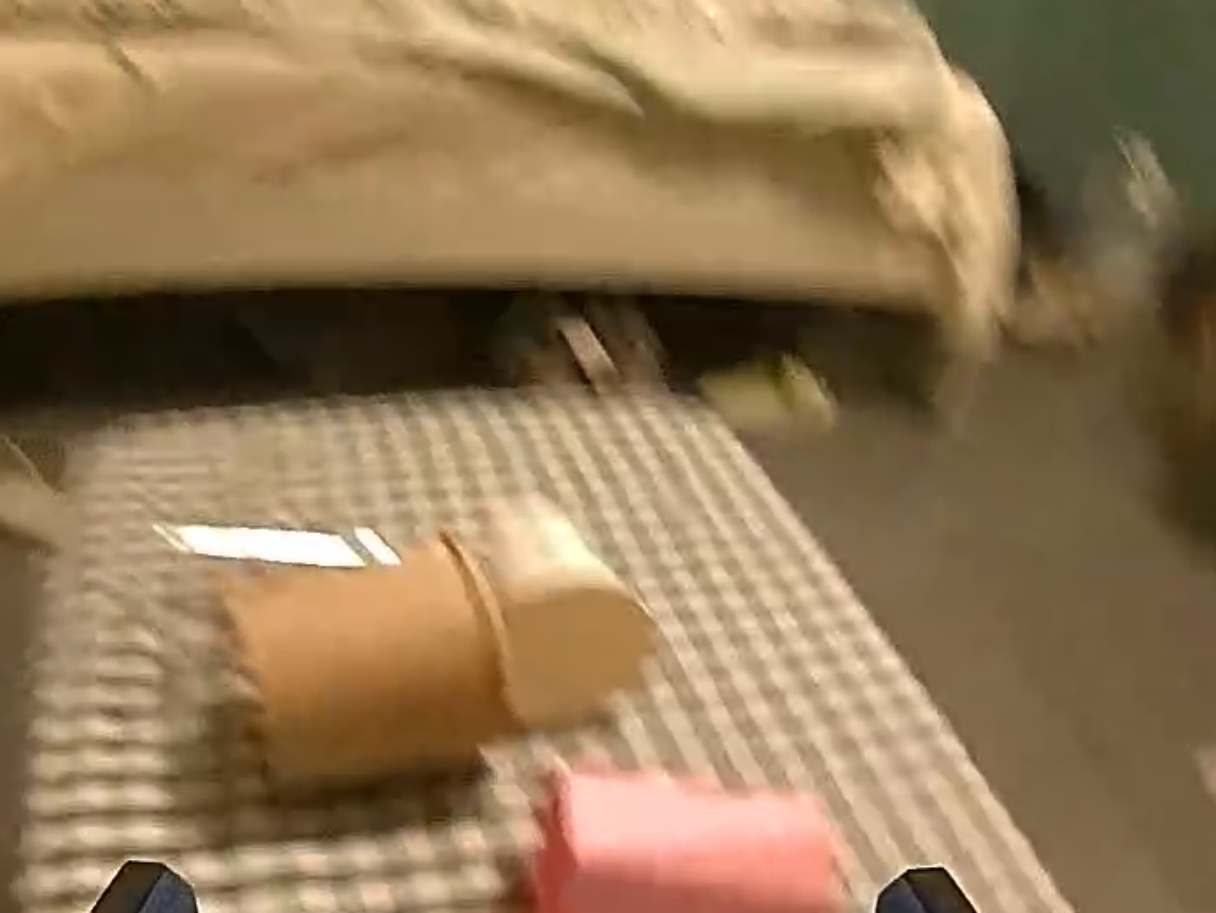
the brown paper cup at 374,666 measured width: 88mm
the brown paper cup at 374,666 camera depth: 370mm
